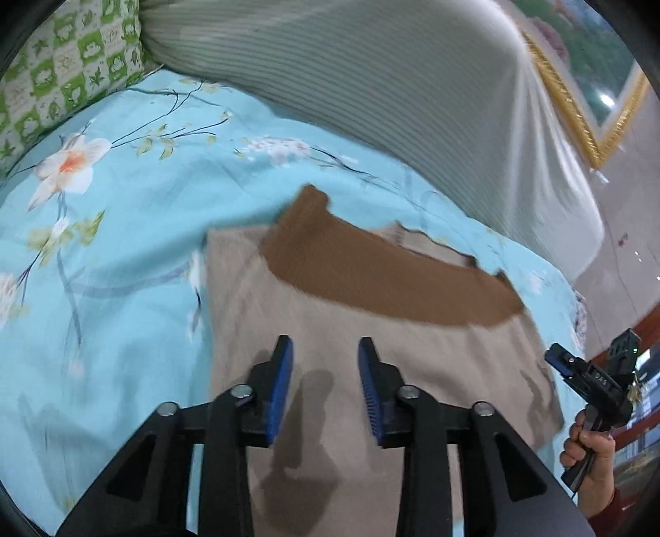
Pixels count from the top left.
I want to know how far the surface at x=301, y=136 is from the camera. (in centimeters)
29.4 cm.
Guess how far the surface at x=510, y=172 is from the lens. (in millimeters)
375 mm.
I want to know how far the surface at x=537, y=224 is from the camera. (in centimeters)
47.8 cm.
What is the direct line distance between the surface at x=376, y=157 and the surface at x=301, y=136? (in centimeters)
12.1 cm.
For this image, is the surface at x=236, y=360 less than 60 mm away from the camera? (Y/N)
N.
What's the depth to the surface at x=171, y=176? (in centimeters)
18.4 cm.
